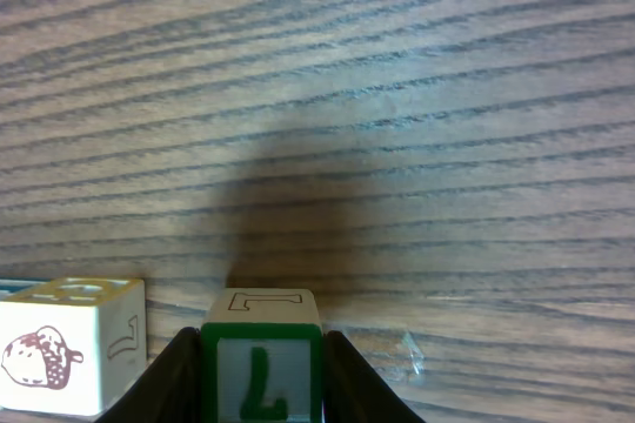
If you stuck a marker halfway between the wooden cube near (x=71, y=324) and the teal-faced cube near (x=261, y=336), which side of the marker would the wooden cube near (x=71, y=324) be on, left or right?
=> left
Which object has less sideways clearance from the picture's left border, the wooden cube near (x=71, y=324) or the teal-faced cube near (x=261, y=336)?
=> the wooden cube
